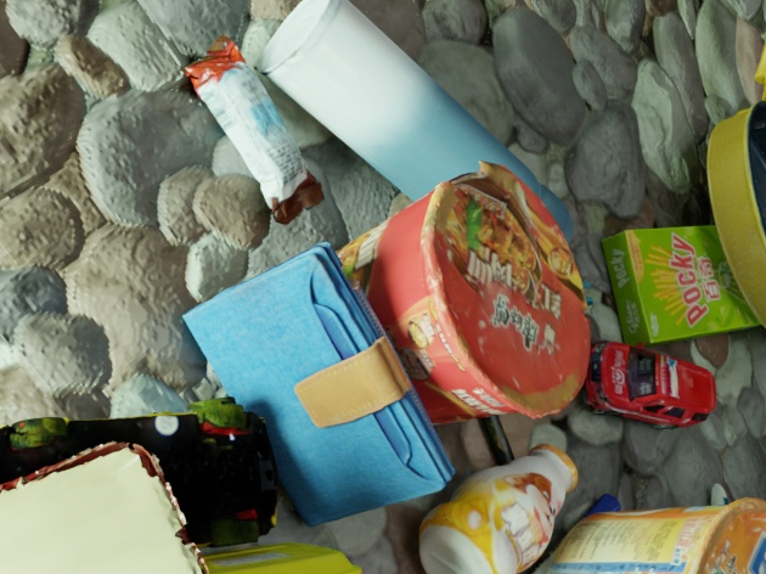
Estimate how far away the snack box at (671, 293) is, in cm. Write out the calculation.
Opposite edges: (602, 240), (759, 325)
Physical size: about 13.7 cm
Apparent size = sqrt((759 - 602)^2 + (325 - 240)^2) = 179 px
Focal length: about 1120 px
Distance = focal length * physical size / apparent size = 1120 * 13.7 / 179 = 85.7 cm
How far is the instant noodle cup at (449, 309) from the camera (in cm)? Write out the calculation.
Opposite edges: (423, 196), (550, 415)
Physical size: about 13.8 cm
Apparent size = sqrt((550 - 423)^2 + (415 - 196)^2) = 253 px
Distance = focal length * physical size / apparent size = 1120 * 13.8 / 253 = 61.1 cm
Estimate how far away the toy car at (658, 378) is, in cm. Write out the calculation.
Opposite edges: (588, 372), (717, 402)
Physical size: about 9.3 cm
Apparent size = sqrt((717 - 588)^2 + (402 - 372)^2) = 132 px
Distance = focal length * physical size / apparent size = 1120 * 9.3 / 132 = 78.9 cm
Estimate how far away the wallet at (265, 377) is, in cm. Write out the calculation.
Opposite edges: (259, 274), (388, 506)
Physical size: about 13.2 cm
Apparent size = sqrt((388 - 259)^2 + (506 - 274)^2) = 265 px
Distance = focal length * physical size / apparent size = 1120 * 13.2 / 265 = 55.8 cm
